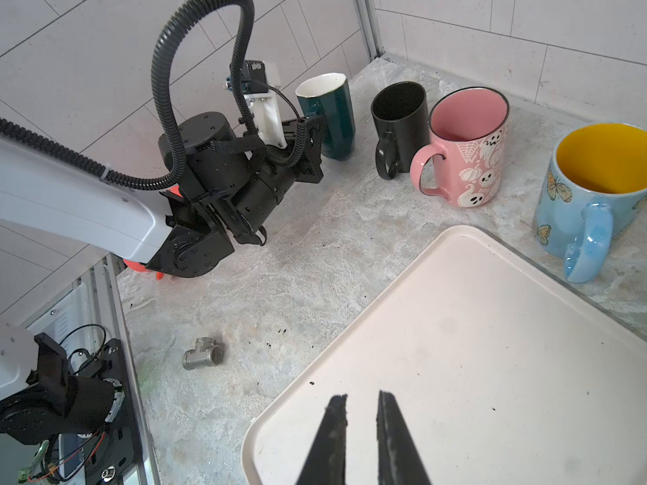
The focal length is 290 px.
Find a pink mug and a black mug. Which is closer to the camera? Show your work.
Pink mug: at (469, 116), depth ≈ 36.8 cm
Black mug: at (400, 103), depth ≈ 45.4 cm
Depths: 36.8 < 45.4
Closer: pink mug
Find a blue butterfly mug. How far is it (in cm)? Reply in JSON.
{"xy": [608, 163], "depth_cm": 29.1}
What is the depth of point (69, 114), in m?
0.469
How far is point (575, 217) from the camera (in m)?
0.275
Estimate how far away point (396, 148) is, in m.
0.435
